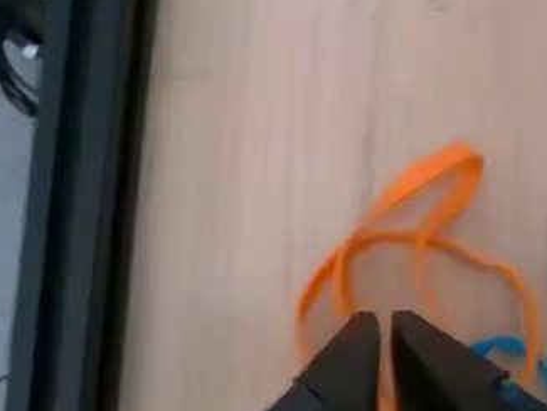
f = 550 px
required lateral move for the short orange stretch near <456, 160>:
right
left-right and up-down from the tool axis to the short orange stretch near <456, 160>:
right by 0.020 m, up by 0.028 m
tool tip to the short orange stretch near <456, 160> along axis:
0.043 m
